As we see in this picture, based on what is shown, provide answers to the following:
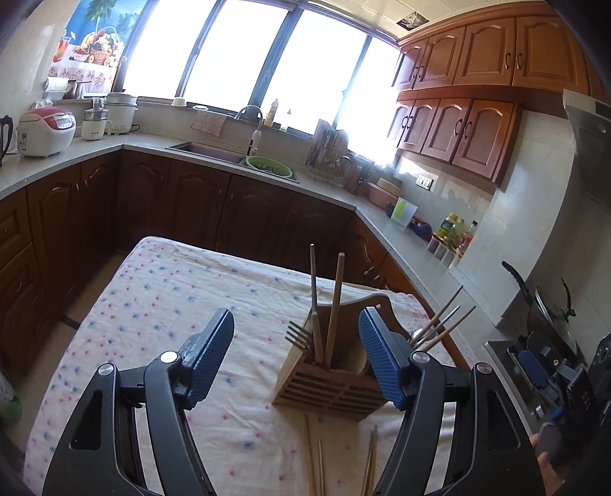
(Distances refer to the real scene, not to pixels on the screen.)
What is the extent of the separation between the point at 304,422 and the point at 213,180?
1.18 metres

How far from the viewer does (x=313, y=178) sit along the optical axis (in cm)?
162.1

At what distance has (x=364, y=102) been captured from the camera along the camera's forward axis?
1651 millimetres

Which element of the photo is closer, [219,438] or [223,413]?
[219,438]

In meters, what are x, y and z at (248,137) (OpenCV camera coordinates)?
(-0.326, -0.814, 1.541)

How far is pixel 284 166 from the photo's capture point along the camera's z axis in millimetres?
1458

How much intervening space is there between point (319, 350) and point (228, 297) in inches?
10.00

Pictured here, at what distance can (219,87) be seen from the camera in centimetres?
149.8

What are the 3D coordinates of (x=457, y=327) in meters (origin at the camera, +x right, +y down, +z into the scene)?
(0.445, 0.211, 0.504)

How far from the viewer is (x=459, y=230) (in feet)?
3.48

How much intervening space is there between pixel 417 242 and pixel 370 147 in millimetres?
1067

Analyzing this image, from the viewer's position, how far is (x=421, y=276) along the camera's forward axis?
73.0 cm

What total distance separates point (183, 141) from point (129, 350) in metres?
1.59

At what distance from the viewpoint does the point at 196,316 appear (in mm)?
360

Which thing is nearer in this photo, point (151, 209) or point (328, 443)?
point (328, 443)

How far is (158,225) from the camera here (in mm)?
1248

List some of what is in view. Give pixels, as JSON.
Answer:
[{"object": "shiny metal fork", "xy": [299, 336]}]

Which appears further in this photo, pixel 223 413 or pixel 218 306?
pixel 218 306
